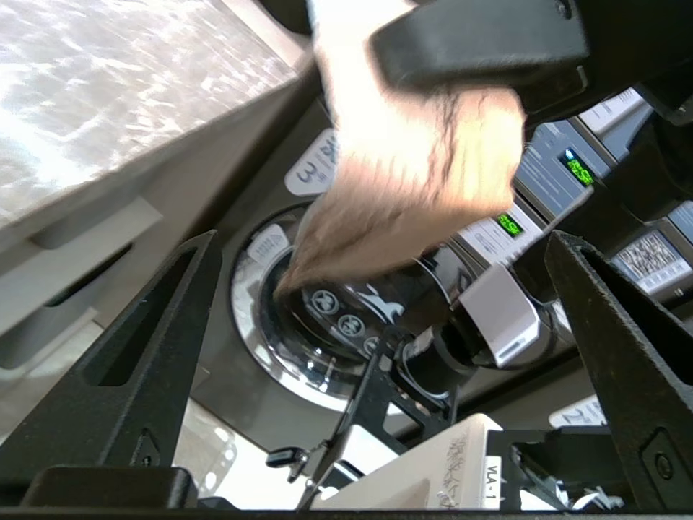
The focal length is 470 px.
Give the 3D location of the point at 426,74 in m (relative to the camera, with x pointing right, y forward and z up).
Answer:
(0.015, 0.087, 0.034)

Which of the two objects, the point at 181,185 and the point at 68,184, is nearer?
the point at 68,184

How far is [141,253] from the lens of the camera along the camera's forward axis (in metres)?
1.010

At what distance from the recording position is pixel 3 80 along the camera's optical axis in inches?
16.07

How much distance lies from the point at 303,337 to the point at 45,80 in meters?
0.692

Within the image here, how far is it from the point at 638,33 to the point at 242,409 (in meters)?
1.224

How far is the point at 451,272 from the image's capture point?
0.827 meters

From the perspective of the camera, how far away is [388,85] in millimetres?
84

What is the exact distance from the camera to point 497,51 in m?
0.098

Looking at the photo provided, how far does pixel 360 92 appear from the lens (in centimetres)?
8.0

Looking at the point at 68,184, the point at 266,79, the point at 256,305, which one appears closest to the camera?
the point at 68,184

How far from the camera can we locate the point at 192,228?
0.946 meters

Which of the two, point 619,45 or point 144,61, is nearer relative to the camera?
point 619,45

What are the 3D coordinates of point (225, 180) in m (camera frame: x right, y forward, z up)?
(-0.227, 0.880, 0.150)

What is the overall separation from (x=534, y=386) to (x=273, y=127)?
0.704 meters

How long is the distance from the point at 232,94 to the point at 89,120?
24.1 cm

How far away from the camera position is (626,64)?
13.3 cm

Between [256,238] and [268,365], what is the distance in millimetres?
318

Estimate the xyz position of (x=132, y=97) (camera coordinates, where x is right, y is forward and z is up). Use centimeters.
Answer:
(-23.2, 50.7, 17.6)

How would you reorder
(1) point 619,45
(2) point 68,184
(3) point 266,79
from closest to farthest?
(1) point 619,45
(2) point 68,184
(3) point 266,79

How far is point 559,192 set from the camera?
687mm

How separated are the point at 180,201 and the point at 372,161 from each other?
0.916 meters

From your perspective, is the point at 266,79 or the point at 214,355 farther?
the point at 214,355
